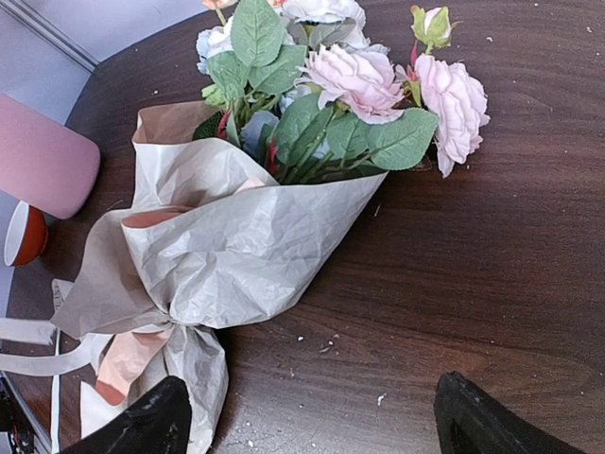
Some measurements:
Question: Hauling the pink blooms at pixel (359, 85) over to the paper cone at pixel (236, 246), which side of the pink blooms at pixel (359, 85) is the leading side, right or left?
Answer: left

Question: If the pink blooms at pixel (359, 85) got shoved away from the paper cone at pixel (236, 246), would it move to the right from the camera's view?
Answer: yes

